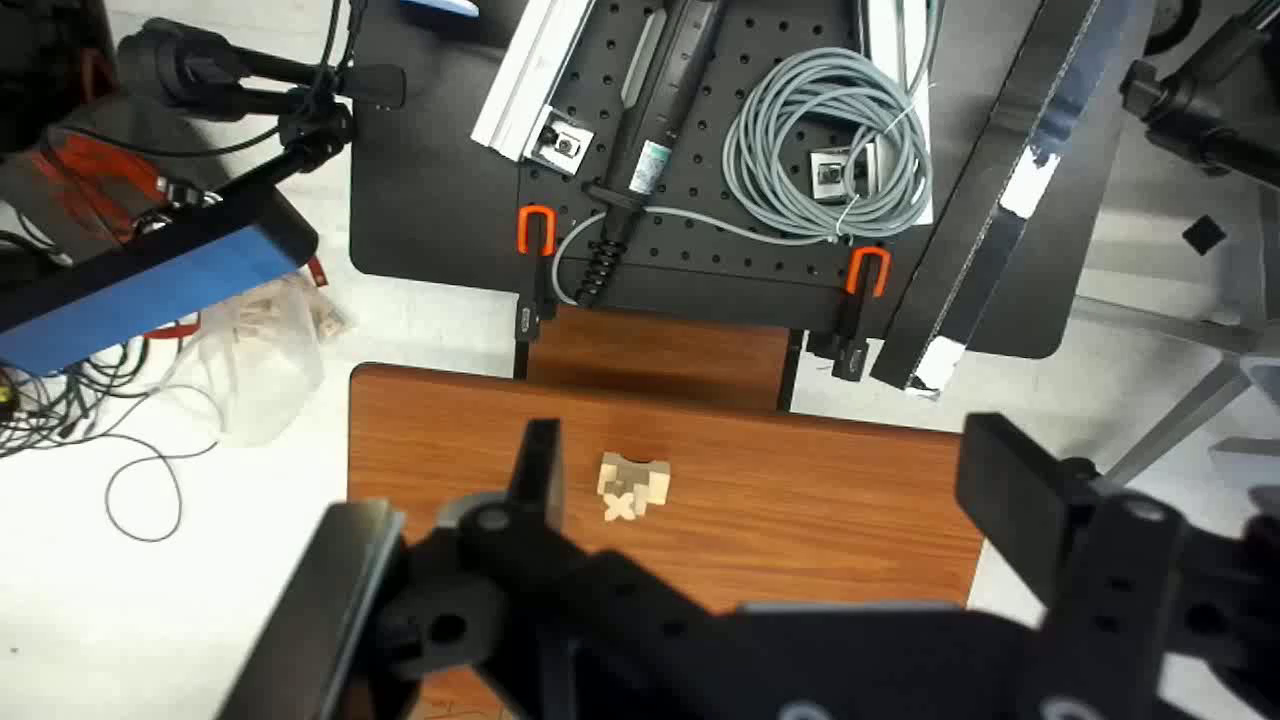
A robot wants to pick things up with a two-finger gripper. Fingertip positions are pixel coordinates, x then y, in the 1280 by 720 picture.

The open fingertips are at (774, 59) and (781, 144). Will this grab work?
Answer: No

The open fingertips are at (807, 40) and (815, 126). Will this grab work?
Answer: Yes

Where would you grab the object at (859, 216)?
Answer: [[834, 134], [856, 34]]

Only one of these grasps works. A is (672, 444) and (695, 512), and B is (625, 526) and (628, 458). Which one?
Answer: B

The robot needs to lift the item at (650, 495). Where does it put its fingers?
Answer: [[614, 532], [650, 454]]

